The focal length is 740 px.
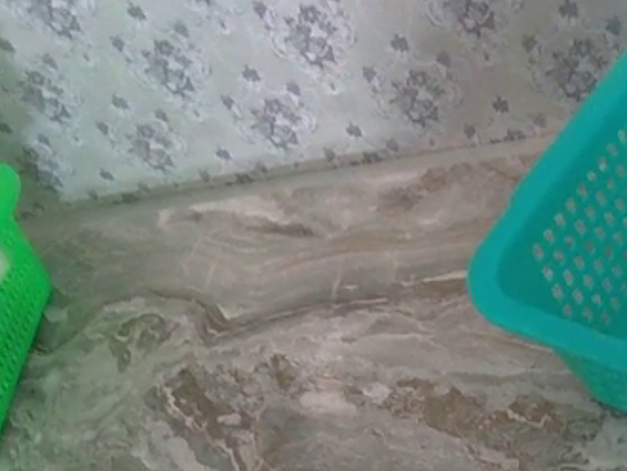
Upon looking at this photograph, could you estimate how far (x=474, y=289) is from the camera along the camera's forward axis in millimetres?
308

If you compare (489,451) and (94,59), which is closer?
(489,451)

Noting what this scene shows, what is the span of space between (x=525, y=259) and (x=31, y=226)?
508 mm

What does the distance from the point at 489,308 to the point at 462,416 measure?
114 mm

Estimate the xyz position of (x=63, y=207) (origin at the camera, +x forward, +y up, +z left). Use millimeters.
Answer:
(716, 23, 224)

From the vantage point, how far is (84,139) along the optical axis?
656 mm

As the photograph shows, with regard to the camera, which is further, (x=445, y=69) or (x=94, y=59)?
(x=94, y=59)

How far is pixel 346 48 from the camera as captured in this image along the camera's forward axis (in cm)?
53.7

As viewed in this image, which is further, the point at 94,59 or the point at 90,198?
the point at 90,198

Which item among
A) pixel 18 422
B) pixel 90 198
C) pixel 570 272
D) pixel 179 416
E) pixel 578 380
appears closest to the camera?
pixel 570 272

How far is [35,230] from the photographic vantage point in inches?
27.27

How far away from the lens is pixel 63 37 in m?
0.585

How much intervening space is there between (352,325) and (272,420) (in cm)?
7.7

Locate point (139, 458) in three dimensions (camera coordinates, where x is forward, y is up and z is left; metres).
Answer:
(0.458, -0.136, 0.105)

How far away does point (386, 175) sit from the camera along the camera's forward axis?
0.558 m

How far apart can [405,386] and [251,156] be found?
0.280 m

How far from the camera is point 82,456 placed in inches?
18.82

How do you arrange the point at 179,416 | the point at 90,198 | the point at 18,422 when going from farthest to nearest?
1. the point at 90,198
2. the point at 18,422
3. the point at 179,416

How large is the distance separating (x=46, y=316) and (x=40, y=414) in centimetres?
9.9

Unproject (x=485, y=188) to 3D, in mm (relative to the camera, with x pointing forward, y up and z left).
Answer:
(506, 32, -119)

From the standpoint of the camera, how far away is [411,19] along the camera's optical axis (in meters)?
0.510

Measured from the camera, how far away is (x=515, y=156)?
0.518 meters

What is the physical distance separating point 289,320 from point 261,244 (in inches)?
3.36
